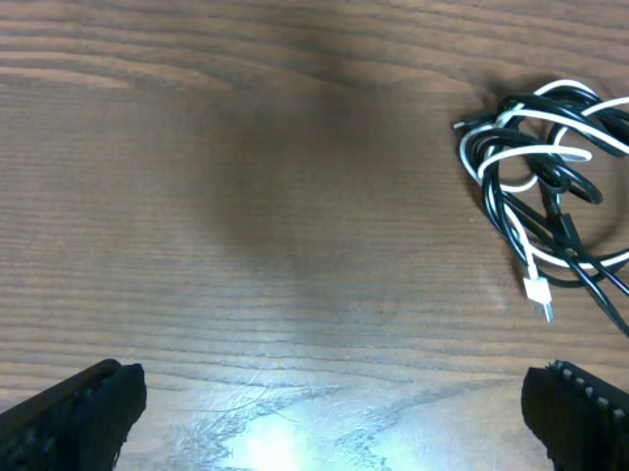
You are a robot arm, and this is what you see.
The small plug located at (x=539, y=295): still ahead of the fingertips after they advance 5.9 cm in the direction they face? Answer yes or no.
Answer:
yes
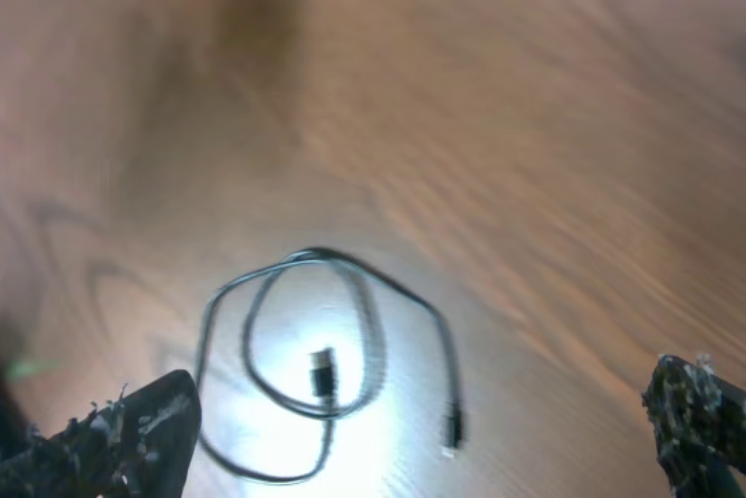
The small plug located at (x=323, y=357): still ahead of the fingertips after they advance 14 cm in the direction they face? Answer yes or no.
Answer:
yes
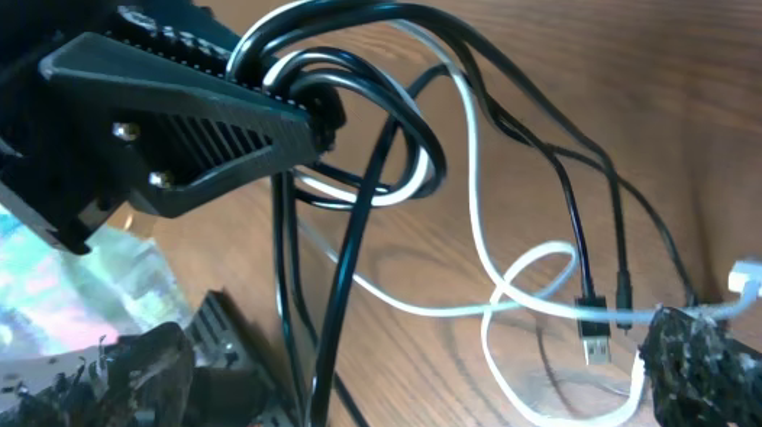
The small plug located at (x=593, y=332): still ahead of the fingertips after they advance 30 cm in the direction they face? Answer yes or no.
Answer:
no
